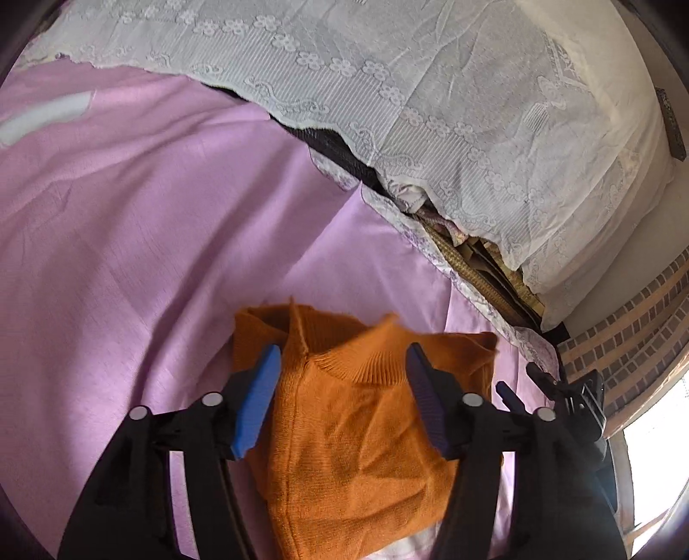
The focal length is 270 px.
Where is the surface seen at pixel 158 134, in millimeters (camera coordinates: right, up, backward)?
(-211, 170, -214)

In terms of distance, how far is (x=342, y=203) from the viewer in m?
0.336

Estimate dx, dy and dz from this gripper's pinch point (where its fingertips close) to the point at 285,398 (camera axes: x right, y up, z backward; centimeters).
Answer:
(-3.1, -2.9, -0.3)

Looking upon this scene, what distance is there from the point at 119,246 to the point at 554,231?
81.5 centimetres

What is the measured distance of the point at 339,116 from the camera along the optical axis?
0.452 meters

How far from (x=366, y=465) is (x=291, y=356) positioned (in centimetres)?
9.2

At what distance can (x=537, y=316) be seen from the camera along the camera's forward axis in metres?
0.727

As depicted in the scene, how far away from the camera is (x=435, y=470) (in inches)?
6.84

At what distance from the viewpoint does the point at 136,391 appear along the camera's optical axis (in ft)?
0.342

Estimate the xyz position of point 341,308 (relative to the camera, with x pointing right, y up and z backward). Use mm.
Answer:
(-1, -27, -279)

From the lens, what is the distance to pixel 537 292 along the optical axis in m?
0.672

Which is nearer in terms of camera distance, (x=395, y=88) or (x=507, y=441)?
(x=507, y=441)

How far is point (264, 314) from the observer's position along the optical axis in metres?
0.179

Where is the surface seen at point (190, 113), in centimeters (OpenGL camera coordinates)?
(-20.7, 23.0, -26.3)

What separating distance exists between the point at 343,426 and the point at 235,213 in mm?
209

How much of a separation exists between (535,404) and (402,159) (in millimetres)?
654

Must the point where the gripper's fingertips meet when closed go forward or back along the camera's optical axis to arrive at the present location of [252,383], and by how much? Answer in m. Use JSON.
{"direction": "back", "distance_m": 0.042}

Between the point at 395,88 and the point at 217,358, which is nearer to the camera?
the point at 217,358

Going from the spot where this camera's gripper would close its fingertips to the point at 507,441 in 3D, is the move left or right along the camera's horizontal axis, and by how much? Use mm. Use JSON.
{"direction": "right", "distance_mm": 52}

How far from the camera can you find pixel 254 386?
0.087 meters

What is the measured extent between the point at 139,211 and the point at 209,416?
0.172 meters

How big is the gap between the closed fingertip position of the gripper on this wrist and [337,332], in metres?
0.072

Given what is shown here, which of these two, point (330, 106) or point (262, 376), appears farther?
point (330, 106)

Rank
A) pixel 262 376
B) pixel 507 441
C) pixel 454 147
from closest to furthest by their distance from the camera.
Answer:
pixel 507 441, pixel 262 376, pixel 454 147

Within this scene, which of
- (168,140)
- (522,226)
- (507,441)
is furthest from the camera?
(522,226)

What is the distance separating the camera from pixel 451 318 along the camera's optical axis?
407 millimetres

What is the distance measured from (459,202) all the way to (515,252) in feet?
0.653
